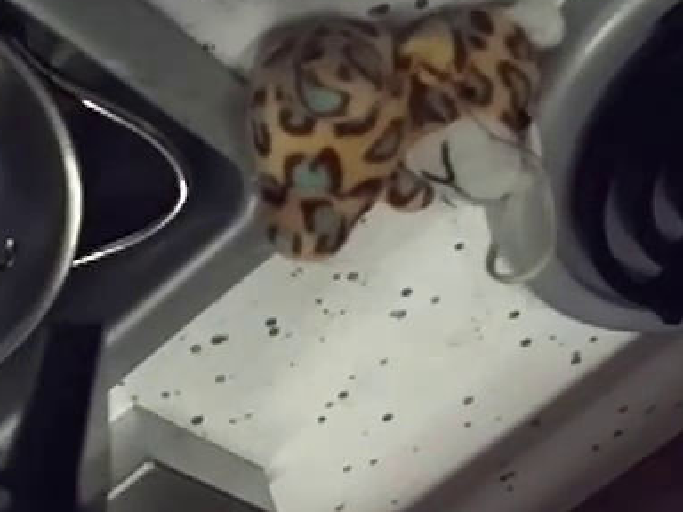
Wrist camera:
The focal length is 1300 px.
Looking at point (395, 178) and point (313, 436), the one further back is point (313, 436).
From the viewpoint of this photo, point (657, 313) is 0.34 m away.
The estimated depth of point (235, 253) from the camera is 0.29 m.
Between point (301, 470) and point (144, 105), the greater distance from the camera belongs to point (301, 470).
